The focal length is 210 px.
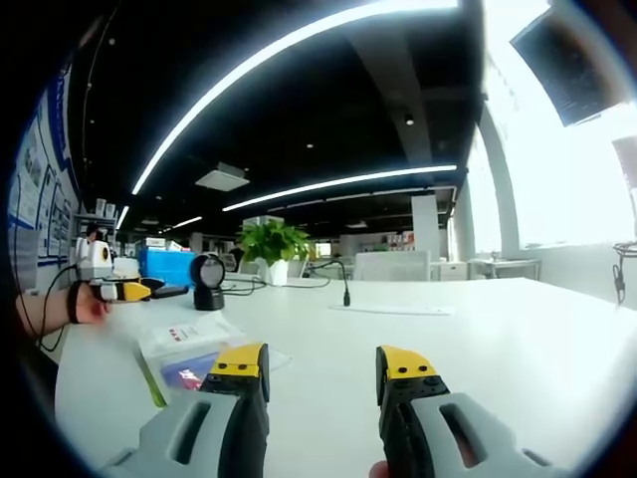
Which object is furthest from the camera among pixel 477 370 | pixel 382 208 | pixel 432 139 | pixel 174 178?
pixel 382 208

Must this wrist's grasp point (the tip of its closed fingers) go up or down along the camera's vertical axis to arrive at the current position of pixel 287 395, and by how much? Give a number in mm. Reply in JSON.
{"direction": "down", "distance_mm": 79}

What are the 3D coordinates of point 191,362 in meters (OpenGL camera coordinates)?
(-0.144, -0.121, -0.157)

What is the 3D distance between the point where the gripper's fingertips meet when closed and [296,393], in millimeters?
94

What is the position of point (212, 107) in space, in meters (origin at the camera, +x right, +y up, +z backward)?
(-1.561, 1.817, -1.990)

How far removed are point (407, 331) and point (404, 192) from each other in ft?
16.964

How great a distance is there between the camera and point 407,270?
1.073 metres

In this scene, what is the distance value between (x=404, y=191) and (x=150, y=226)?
7.776 m

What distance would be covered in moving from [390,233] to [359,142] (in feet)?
9.425

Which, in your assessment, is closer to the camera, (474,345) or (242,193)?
(474,345)

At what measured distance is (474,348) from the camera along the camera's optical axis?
20.6 cm

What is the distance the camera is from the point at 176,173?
11.103 feet

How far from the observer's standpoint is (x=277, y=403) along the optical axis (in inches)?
5.39

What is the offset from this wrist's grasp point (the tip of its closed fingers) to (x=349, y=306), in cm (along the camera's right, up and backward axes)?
(3.5, -9.8, -39.1)

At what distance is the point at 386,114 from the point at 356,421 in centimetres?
304.6

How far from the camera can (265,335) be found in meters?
0.307

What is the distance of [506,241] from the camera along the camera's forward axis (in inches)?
66.67

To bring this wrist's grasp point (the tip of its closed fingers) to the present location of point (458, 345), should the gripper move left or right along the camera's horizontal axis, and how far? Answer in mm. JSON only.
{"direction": "right", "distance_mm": 162}

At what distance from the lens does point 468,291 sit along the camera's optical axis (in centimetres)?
58.9

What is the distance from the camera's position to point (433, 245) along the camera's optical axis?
4.946m

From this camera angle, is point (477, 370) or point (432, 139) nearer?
point (477, 370)

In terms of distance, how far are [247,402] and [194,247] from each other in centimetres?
661.1

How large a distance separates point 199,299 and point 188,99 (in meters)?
2.752

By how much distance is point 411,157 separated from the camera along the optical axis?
3309 millimetres

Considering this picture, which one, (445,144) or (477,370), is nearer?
(477,370)

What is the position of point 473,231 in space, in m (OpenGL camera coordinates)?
(2.720, 0.272, -3.396)

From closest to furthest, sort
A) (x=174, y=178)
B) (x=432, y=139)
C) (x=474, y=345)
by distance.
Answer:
(x=474, y=345), (x=432, y=139), (x=174, y=178)
